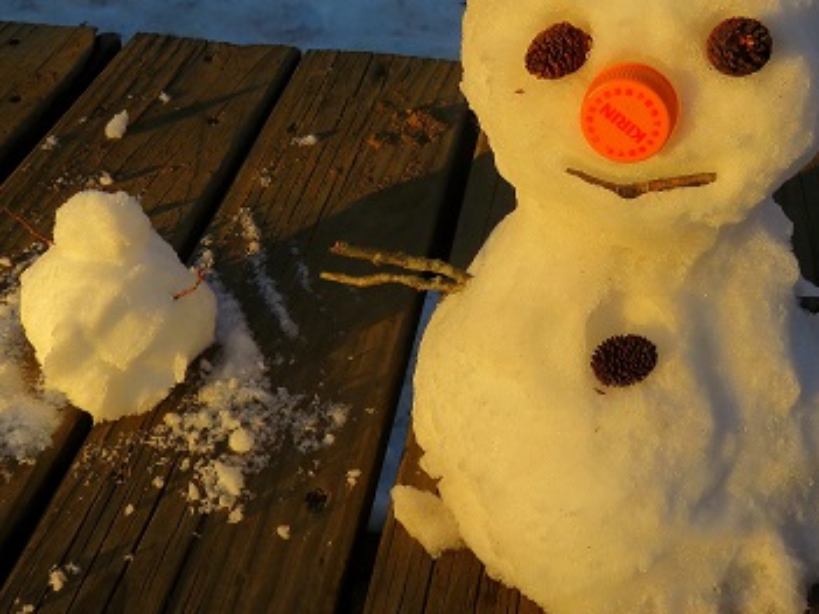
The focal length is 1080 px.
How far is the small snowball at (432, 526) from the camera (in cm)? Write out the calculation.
Edge pixels: (397, 484), (454, 551)
Real size: about 3.6 cm
Size in the image = sqrt((454 - 397)^2 + (551 - 484)^2) = 88 px
Depth = focal length * real size / size in the image = 1080 * 3.6 / 88 = 44.2 cm
